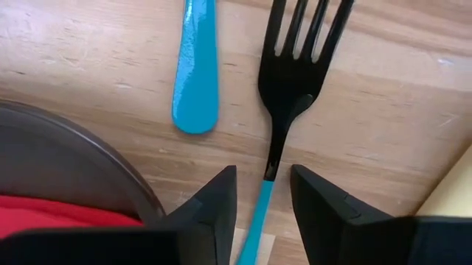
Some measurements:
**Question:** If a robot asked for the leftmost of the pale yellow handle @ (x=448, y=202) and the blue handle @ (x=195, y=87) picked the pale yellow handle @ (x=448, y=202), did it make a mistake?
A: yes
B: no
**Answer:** A

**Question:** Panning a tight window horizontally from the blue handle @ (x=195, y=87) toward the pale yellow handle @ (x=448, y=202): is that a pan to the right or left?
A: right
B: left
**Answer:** A

